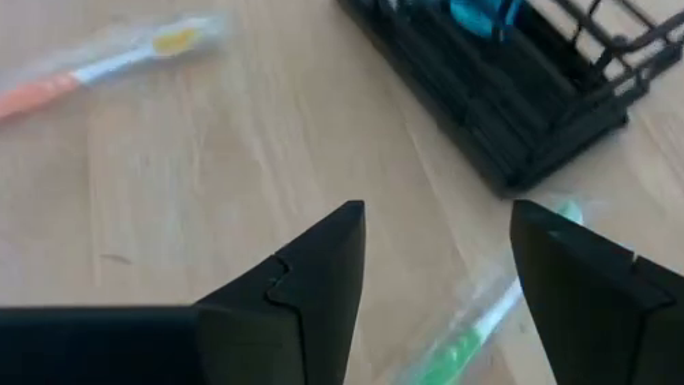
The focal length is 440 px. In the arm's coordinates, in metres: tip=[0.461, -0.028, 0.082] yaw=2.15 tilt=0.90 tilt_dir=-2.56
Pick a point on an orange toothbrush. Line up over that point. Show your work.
Orange toothbrush: at (79, 78)
Going straight down, the gripper lands at: (419, 288)
Offset right in the image: about -0.162 m
Offset up in the image: about 0.092 m
Image right, in the arm's axes = (cos(yaw), sin(yaw)) = (cos(2.15), sin(2.15)) = (-0.547, 0.837)
Image up, in the arm's axes = (-sin(yaw), cos(yaw)) = (-0.837, -0.547)
Move = offset right * image right + offset up * image up = -0.162 * (-0.547, 0.837) + 0.092 * (-0.837, -0.547) = (0.012, -0.186) m
Goal = tip + move = (0.461, -0.028) + (0.012, -0.186) = (0.473, -0.214) m
Length of the move = sqrt(0.012^2 + (-0.186)^2) = 0.186 m
Lined up already (within 0.02 m)? 0.186 >= 0.02, so no
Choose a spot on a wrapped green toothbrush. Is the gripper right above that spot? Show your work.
Wrapped green toothbrush: at (473, 329)
Going straight down, the gripper lands at: (419, 288)
Offset right in the image: about 0.021 m
Offset up in the image: about -0.015 m
Image right, in the arm's axes = (cos(yaw), sin(yaw)) = (cos(2.15), sin(2.15)) = (-0.547, 0.837)
Image up, in the arm's axes = (-sin(yaw), cos(yaw)) = (-0.837, -0.547)
Move = offset right * image right + offset up * image up = 0.021 * (-0.547, 0.837) + (-0.015) * (-0.837, -0.547) = (0.001, 0.026) m
Goal = tip + move = (0.461, -0.028) + (0.001, 0.026) = (0.462, -0.002) m
Length of the move = sqrt(0.001^2 + 0.026^2) = 0.026 m
Lined up (within 0.02 m)? 0.026 >= 0.02, so no
